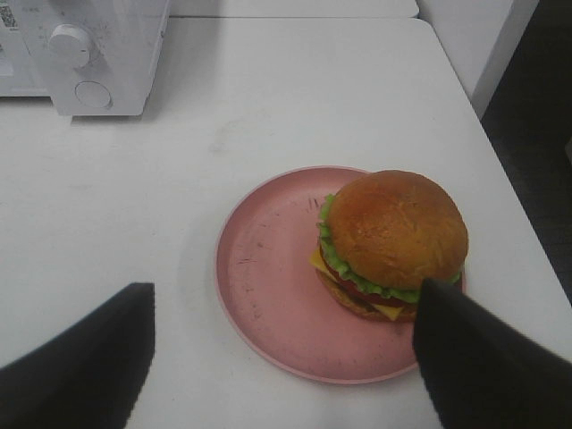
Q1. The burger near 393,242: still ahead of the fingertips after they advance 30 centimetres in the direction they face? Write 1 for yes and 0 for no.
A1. 0

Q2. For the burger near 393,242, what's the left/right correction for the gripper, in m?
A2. Right 0.075 metres.

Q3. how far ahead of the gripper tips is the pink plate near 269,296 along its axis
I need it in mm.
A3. About 216 millimetres.

